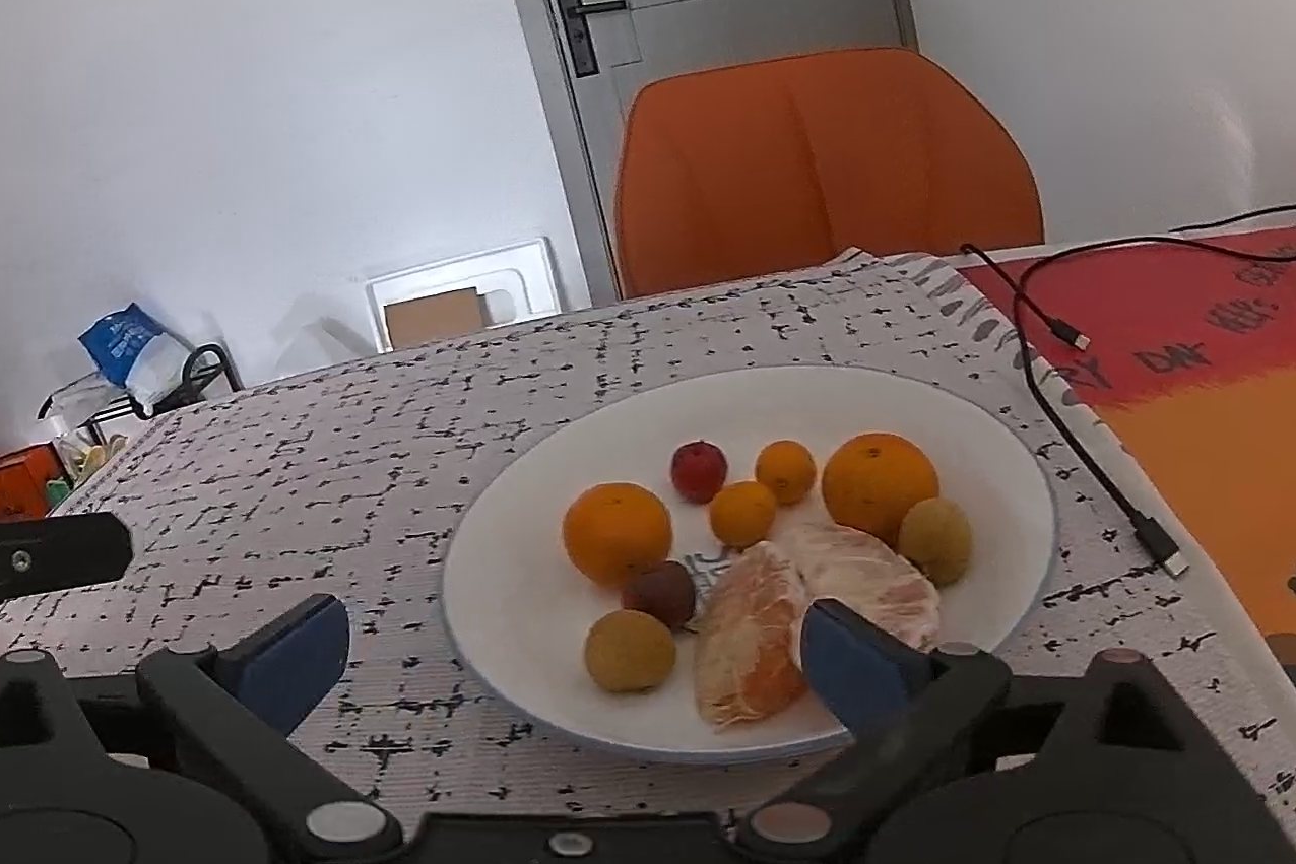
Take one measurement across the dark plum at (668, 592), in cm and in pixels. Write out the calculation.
True span ≈ 2.2 cm
Endpoints: (635, 577), (696, 606)
Span in pixels = √((696 − 635)² + (606 − 577)²) = 68 px
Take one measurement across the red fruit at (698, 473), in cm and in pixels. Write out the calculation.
True span ≈ 2.6 cm
Endpoints: (698, 441), (698, 505)
Span in pixels = 505 − 441 = 64 px
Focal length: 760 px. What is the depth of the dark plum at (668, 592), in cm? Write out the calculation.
Distance = focal length × true span / span in pixels = 760 × 2.2 / 68 = 24.6 cm
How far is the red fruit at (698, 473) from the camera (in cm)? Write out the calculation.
Distance = focal length × true span / span in pixels = 760 × 2.6 / 64 = 30.9 cm
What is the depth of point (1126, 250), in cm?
46.3
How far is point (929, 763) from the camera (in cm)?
6.3
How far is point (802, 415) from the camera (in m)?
0.31
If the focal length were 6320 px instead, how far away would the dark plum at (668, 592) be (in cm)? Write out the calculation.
Distance = focal length × true span / span in pixels = 6320 × 2.2 / 68 = 204.5 cm
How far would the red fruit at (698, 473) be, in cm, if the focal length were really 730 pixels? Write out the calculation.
Distance = focal length × true span / span in pixels = 730 × 2.6 / 64 = 29.7 cm
